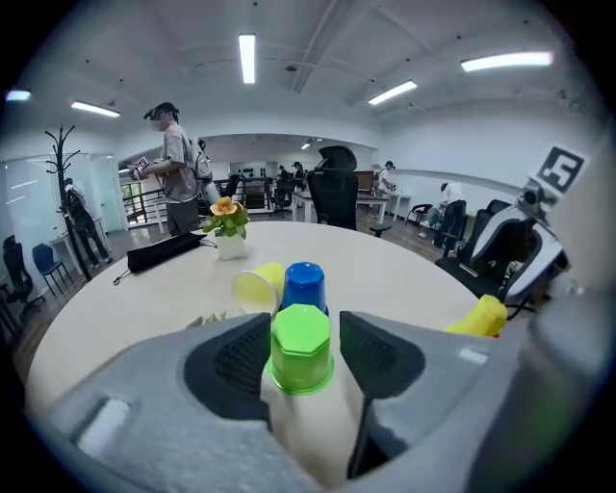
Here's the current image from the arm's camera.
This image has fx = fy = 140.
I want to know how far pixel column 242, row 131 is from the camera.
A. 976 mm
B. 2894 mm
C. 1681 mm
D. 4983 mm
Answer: B
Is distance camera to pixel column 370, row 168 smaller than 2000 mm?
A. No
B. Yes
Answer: A
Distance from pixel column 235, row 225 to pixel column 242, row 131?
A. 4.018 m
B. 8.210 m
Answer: A
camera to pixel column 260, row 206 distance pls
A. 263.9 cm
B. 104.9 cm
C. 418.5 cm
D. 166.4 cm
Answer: C
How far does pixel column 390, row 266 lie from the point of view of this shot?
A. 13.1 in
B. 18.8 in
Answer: A
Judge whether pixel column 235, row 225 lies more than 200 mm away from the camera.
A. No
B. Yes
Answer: B
